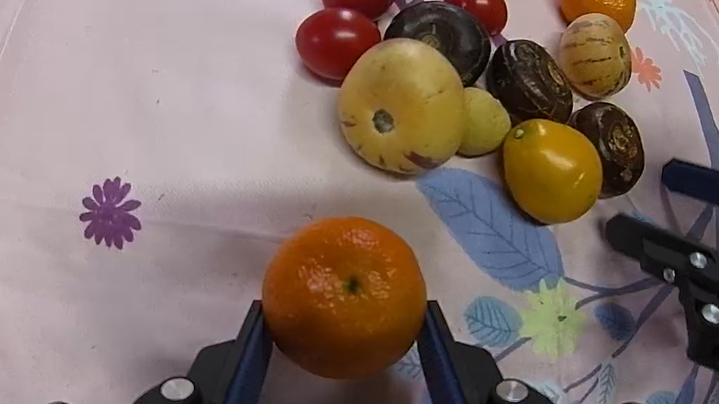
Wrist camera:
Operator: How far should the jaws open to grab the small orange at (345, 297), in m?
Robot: 0.042 metres
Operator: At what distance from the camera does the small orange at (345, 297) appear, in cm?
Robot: 9.8 centimetres
